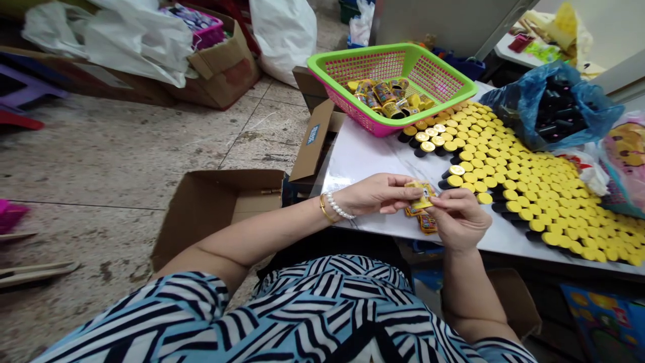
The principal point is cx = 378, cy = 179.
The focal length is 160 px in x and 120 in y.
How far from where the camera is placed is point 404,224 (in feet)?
1.021

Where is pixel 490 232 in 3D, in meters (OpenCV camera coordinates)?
(0.249, 0.155, 0.361)

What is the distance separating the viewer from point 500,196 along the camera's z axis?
1.287 feet

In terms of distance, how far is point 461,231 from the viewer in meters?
0.222

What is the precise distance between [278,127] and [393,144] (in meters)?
1.097

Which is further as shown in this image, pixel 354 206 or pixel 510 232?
pixel 510 232

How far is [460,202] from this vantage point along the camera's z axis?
8.30 inches

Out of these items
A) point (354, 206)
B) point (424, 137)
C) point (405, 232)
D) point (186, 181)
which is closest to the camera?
point (354, 206)

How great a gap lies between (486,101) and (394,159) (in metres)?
0.414

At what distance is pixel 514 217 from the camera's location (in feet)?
1.275

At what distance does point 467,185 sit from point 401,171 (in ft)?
0.463

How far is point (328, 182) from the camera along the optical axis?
314 millimetres

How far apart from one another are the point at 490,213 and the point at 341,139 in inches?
16.12

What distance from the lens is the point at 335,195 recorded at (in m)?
0.230

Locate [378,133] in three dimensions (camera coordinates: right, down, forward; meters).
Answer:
(0.001, -0.134, 0.354)

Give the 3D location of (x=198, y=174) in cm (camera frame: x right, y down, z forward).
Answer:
(-73.7, -3.2, 66.8)

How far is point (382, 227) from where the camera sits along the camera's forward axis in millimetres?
300

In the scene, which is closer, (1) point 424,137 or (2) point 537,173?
(1) point 424,137

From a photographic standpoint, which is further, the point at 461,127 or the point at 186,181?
the point at 186,181

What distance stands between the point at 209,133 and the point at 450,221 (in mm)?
1493

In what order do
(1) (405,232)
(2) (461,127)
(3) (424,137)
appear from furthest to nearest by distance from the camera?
(2) (461,127)
(3) (424,137)
(1) (405,232)

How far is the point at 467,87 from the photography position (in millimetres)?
409

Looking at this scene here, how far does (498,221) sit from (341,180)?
377 millimetres
